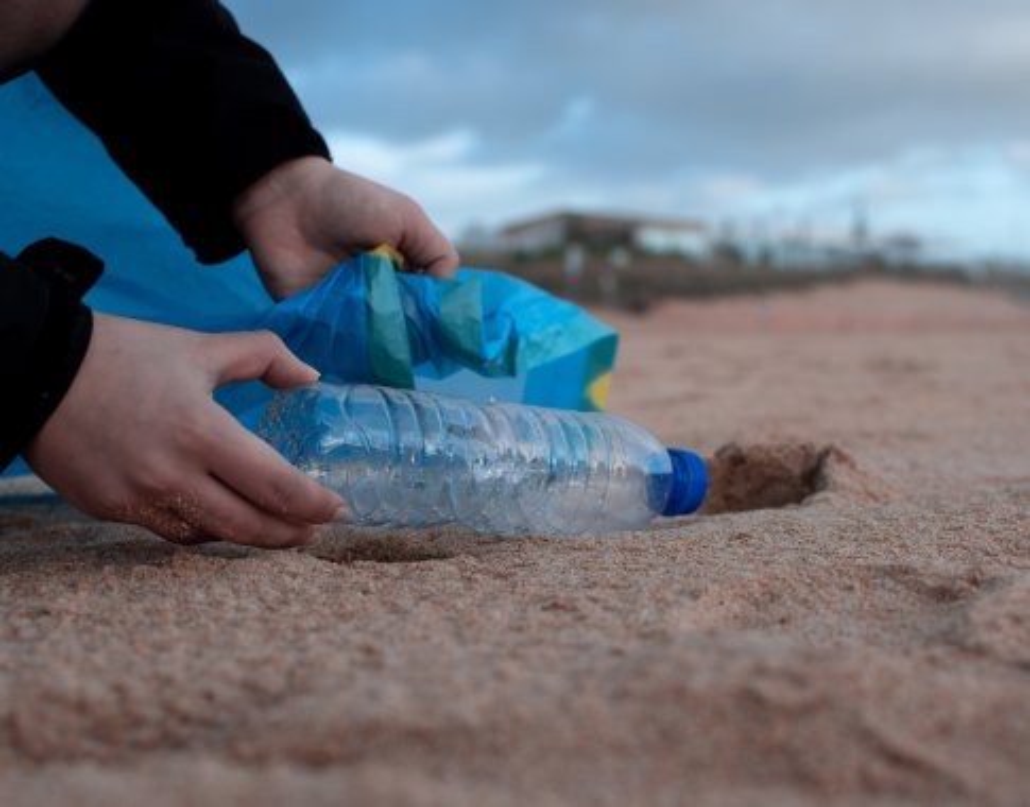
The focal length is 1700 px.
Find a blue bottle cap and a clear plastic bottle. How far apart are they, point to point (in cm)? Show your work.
Blue bottle cap: at (687, 483), depth: about 76.6 cm
Clear plastic bottle: at (481, 464), depth: about 77.2 cm
Difference across the image: about 9.3 cm
Depth difference = 77.2 - 76.6 = 0.6 cm
Distance = sqrt(difference across the image^2 + depth difference^2) = sqrt(9.3^2 + 0.6^2) = 9.3 cm
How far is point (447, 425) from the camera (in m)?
0.764
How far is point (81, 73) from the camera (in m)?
0.762
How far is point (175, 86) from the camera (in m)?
0.759
